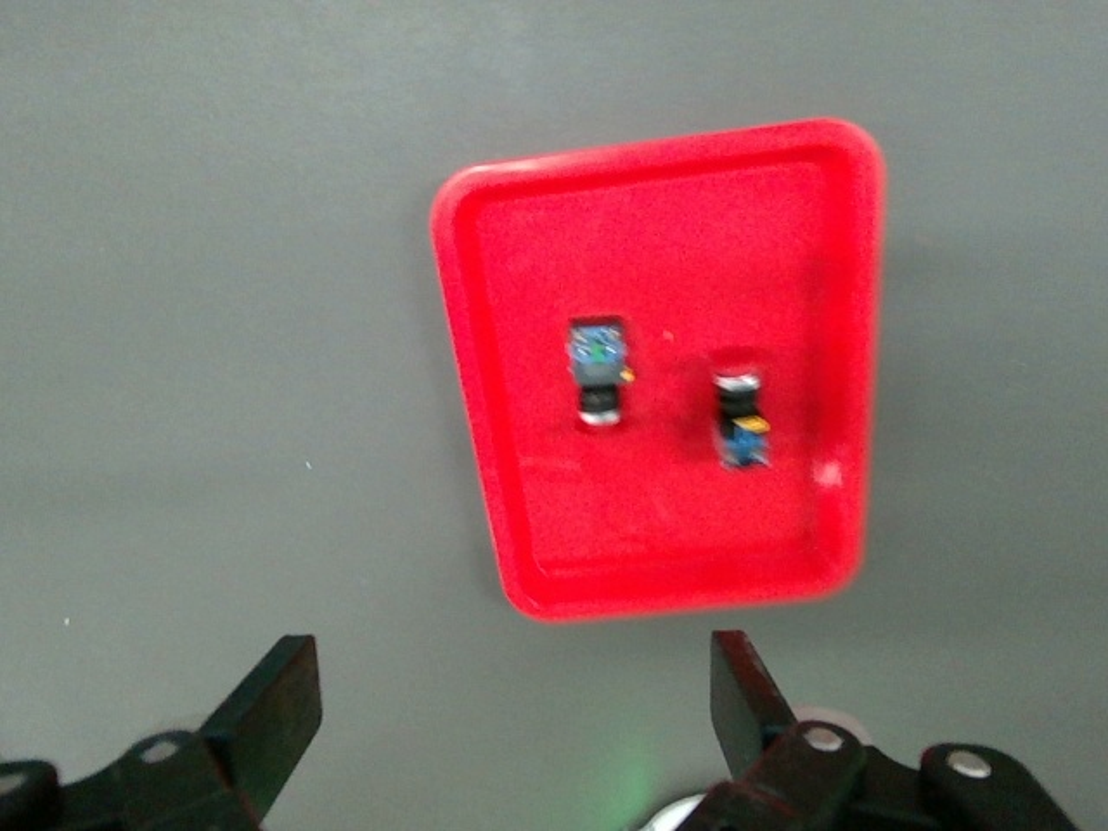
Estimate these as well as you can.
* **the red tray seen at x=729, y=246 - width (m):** 0.27
